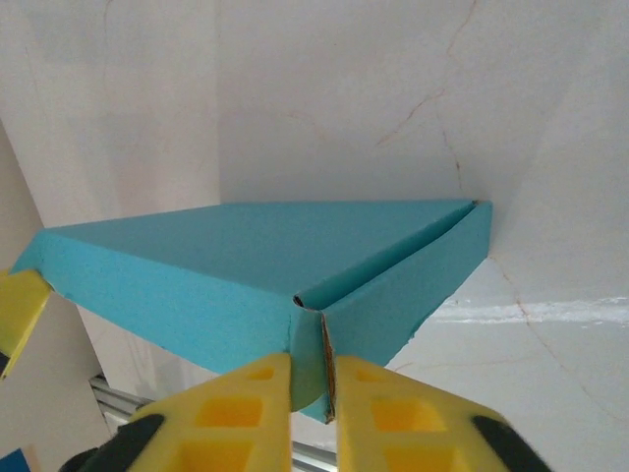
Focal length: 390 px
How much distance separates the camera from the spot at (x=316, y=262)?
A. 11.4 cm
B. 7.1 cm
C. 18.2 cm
A
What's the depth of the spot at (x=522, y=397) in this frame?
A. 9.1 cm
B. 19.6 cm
B
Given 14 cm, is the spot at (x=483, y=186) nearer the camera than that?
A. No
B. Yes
A
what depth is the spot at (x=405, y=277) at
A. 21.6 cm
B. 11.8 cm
B
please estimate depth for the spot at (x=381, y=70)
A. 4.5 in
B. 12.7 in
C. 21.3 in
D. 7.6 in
D
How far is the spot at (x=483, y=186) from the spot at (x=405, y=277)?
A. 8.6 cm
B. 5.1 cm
A
